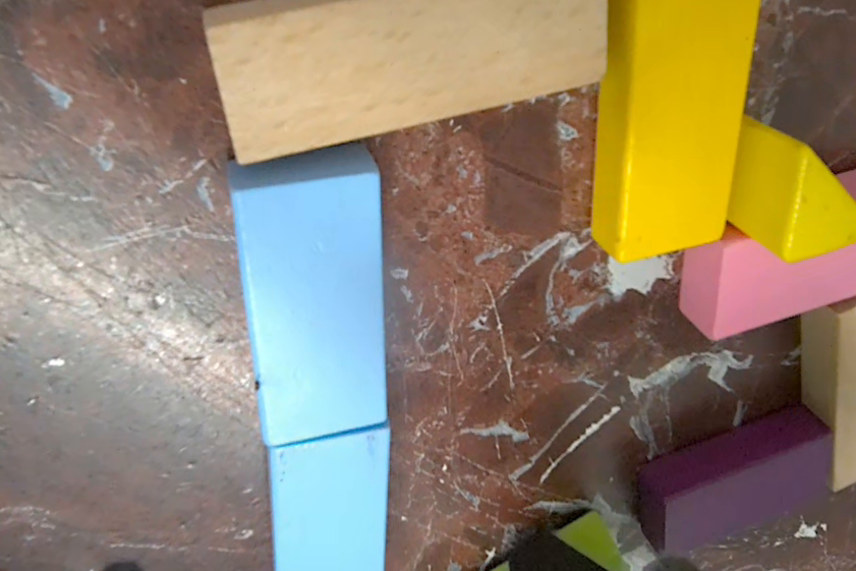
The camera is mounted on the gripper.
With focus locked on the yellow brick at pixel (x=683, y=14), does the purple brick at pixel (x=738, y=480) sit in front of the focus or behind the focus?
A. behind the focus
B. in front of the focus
A
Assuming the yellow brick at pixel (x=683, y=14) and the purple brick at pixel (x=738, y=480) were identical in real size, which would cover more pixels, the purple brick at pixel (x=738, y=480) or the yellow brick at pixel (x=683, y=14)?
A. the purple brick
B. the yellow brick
B
